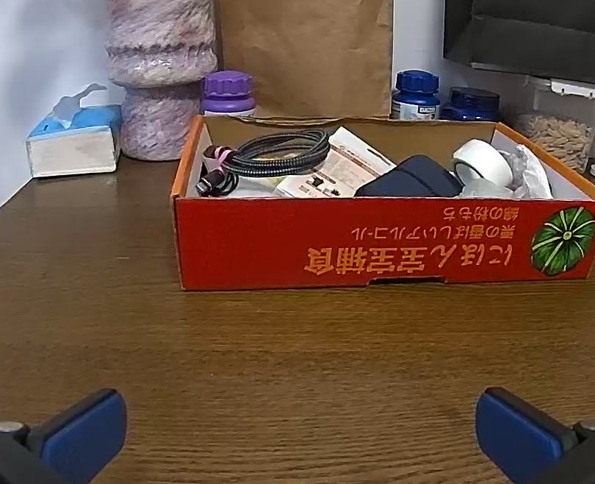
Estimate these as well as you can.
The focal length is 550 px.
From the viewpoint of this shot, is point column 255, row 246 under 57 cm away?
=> Yes.
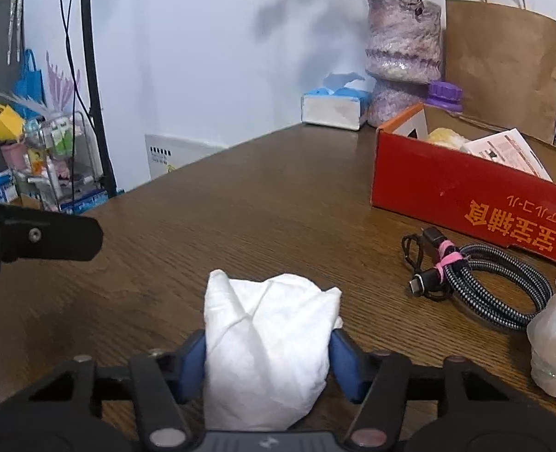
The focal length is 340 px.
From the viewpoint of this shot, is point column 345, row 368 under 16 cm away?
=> Yes.
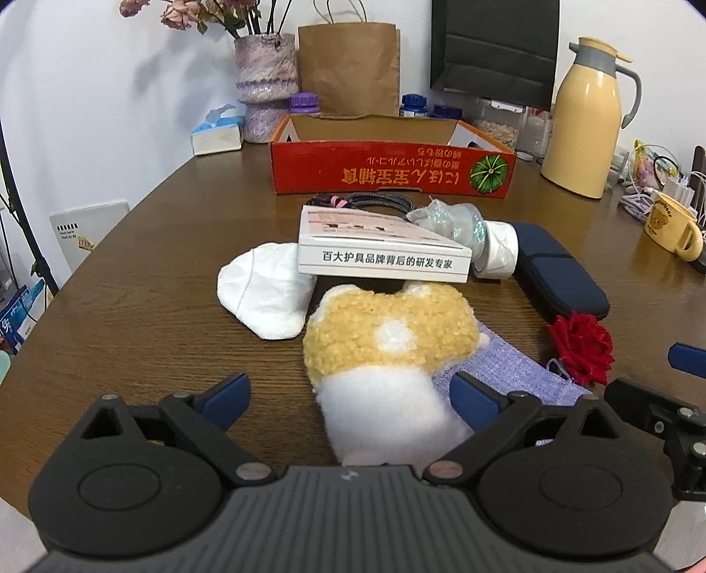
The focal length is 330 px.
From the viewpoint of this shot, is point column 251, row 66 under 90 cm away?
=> Yes.
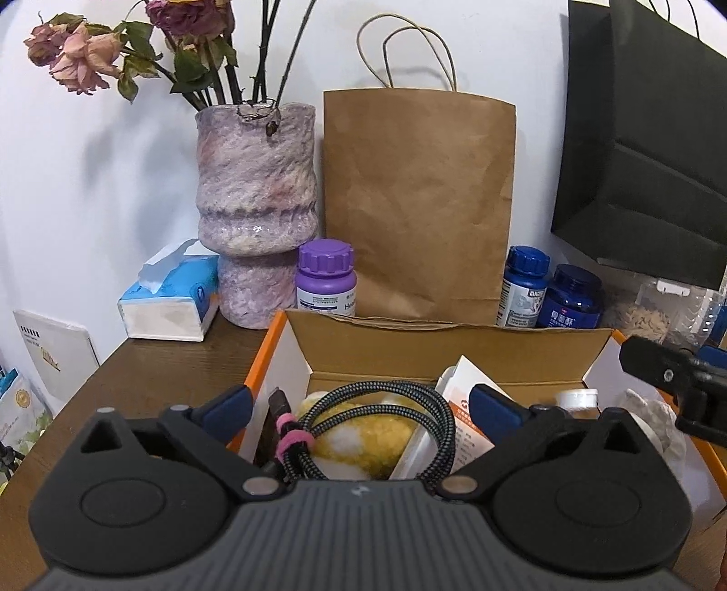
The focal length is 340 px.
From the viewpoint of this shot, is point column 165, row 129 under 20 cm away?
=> No.
